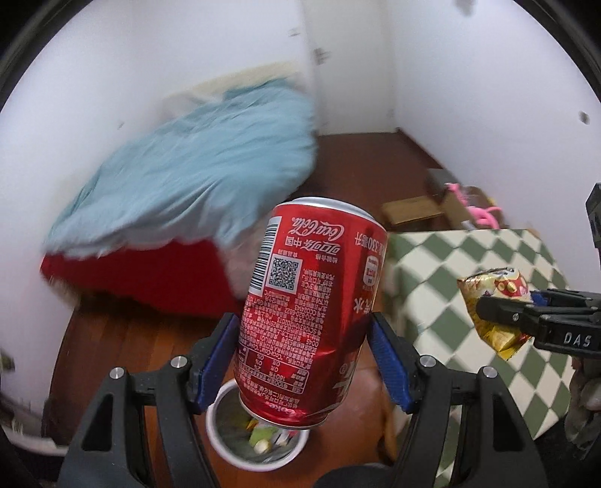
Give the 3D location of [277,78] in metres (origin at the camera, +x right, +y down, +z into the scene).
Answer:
(-0.257, -1.789, 1.826)

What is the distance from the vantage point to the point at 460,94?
1.03m

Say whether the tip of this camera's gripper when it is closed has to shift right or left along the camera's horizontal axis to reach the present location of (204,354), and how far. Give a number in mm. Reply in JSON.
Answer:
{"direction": "left", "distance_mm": 39}

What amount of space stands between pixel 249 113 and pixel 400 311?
1.54 m

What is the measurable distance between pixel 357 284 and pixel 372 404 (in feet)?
2.53

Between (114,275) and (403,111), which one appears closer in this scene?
(114,275)

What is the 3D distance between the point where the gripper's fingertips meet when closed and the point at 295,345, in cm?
3.8

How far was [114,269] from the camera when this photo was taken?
72.6 centimetres

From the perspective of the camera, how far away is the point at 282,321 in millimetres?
95

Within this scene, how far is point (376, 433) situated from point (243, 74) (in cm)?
290.7

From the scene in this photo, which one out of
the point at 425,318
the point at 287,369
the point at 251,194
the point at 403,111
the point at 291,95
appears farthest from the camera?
the point at 403,111

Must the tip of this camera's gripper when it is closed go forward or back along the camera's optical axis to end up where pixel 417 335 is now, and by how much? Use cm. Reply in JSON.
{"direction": "forward", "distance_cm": 25.5}

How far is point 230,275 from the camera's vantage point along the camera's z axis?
695mm

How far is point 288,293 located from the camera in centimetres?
9.6

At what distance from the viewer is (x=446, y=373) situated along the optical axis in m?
0.06

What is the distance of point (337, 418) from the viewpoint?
0.63m

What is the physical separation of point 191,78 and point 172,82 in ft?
0.81

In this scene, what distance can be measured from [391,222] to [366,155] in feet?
4.15

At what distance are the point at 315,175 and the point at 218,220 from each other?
140.7 cm

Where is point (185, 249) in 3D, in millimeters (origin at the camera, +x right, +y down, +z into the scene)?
(-352, -18, 631)

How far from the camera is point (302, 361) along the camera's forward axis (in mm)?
91

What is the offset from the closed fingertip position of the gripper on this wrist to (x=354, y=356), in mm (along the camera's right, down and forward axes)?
(25, 14, -27)

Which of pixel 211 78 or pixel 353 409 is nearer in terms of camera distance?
pixel 353 409

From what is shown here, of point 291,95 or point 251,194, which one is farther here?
point 291,95

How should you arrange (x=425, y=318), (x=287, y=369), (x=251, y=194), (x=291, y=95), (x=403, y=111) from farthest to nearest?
(x=403, y=111), (x=291, y=95), (x=251, y=194), (x=425, y=318), (x=287, y=369)

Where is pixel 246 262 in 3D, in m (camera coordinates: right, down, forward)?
(-0.160, 0.018, 0.649)

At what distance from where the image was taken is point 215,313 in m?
0.85
